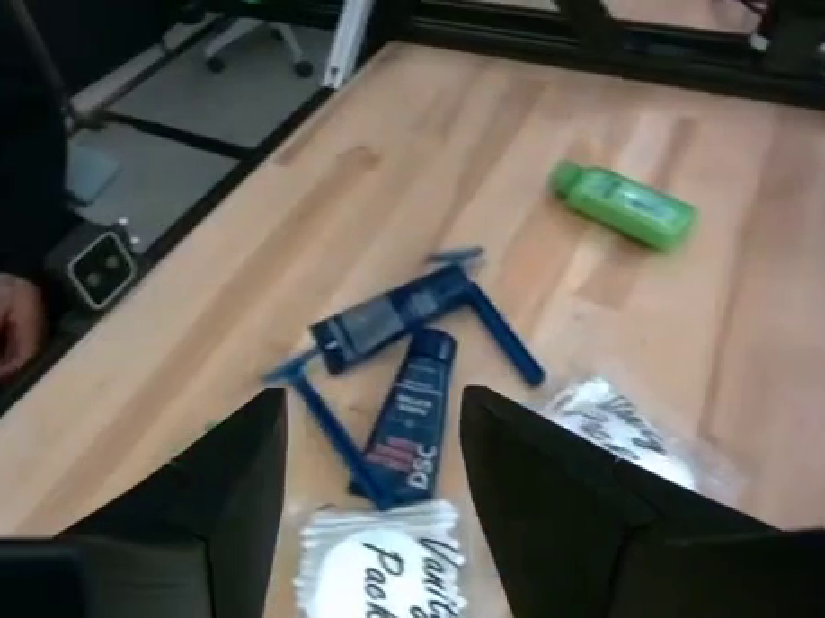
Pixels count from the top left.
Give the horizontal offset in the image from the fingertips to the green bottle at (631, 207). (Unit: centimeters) Maybe 19.2 centimeters right.
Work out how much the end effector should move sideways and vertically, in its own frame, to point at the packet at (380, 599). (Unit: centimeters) You'd move 1.0 centimeters right and 14.9 centimeters down.
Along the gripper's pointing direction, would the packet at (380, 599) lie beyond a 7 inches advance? no
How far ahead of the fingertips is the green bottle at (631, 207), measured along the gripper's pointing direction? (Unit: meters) Around 0.303 meters to go.
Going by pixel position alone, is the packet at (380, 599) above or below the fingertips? In the image, the packet at (380, 599) is below the fingertips.
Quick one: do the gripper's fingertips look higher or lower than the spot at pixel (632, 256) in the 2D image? The gripper's fingertips are lower in the 2D image.
